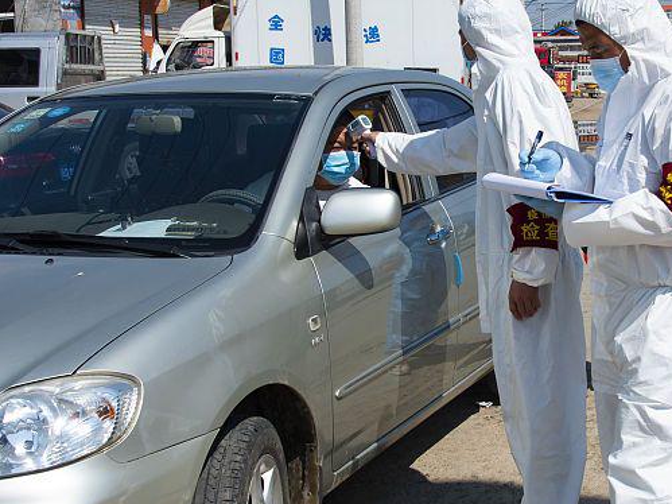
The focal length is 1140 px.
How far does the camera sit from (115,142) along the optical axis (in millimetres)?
4245

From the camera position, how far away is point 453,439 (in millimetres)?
5235

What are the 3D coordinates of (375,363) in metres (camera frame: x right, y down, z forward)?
(0.13, 0.38, 3.93)

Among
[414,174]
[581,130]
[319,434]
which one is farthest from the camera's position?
[581,130]

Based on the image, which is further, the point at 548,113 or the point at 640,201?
the point at 548,113

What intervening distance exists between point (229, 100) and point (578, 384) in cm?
162

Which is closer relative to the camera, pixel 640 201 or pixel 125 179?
pixel 640 201

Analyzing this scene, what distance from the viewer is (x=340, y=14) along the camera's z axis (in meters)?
17.3

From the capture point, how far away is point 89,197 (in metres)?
4.05

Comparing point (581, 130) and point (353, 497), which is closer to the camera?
point (353, 497)

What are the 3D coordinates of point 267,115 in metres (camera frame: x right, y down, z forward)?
(-0.25, -0.50, 4.11)

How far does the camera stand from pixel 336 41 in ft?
57.1

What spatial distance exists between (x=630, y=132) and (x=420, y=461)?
7.44 ft

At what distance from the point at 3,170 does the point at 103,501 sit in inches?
74.8

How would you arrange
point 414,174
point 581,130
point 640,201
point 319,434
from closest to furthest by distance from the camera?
point 640,201 → point 319,434 → point 414,174 → point 581,130

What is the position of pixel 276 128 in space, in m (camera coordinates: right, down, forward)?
(-0.21, -0.44, 4.03)

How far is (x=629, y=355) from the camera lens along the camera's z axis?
308 cm

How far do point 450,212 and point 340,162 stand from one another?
0.99 m

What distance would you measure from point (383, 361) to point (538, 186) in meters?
1.09

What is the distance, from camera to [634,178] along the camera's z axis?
10.1 feet

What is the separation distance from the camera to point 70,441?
2.76 m

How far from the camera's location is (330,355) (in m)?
3.64

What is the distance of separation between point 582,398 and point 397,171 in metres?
1.09
